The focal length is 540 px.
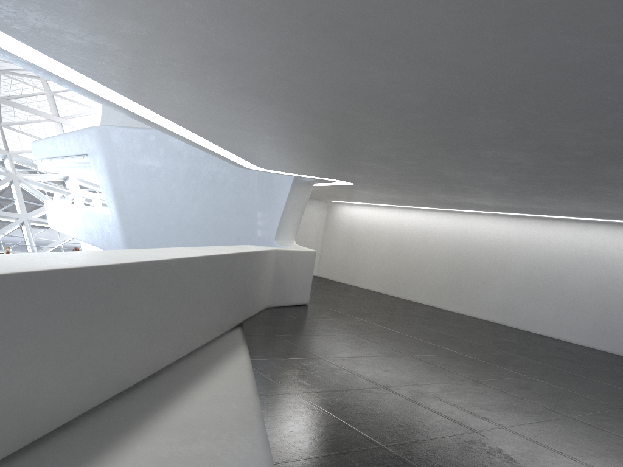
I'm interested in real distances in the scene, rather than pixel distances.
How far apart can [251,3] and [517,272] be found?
55.9 ft

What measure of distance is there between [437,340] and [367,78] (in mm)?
10135

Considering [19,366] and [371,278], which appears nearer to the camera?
[19,366]

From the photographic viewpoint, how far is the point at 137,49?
16.5 ft

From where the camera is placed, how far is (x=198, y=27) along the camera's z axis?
4.27 meters

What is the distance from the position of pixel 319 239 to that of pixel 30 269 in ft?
75.0

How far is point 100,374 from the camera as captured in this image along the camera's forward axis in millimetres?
6286

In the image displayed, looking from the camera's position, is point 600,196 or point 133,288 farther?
point 600,196

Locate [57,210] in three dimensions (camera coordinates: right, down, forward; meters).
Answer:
(-16.60, -1.49, 35.26)

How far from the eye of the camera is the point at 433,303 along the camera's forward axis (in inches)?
846

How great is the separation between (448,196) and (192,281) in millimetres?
9184

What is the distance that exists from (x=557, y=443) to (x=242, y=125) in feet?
20.8

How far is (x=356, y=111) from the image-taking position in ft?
21.2

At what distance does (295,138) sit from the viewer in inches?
347

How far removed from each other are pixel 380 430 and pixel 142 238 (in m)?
18.9

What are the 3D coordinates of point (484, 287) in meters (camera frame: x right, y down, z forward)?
(6.31, 1.99, 19.68)

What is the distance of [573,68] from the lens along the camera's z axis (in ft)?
13.8

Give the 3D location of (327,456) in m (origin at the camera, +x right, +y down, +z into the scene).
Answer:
(0.17, 2.39, 5.77)

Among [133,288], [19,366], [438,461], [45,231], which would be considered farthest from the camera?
[45,231]

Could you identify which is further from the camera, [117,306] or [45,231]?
[45,231]

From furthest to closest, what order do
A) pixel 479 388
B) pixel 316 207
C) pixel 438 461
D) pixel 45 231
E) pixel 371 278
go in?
pixel 45 231, pixel 316 207, pixel 371 278, pixel 479 388, pixel 438 461

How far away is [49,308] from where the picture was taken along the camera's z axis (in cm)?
514

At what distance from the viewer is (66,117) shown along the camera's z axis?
51.4m
